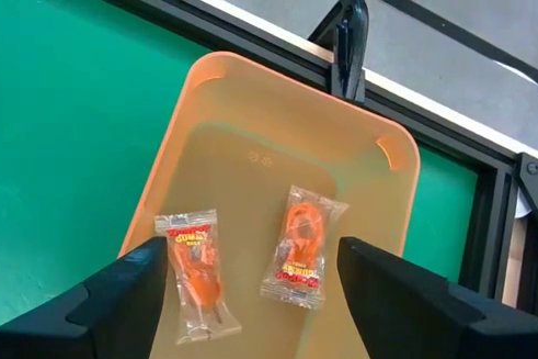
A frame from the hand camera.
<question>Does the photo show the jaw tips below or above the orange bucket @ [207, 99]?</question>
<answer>below</answer>
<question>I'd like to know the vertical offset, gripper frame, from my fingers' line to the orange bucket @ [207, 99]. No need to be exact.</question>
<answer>up by 4 centimetres</answer>
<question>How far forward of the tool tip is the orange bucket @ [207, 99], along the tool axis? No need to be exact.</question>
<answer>12 centimetres</answer>
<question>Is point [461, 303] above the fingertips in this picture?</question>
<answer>no</answer>
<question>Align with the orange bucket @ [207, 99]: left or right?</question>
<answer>left</answer>
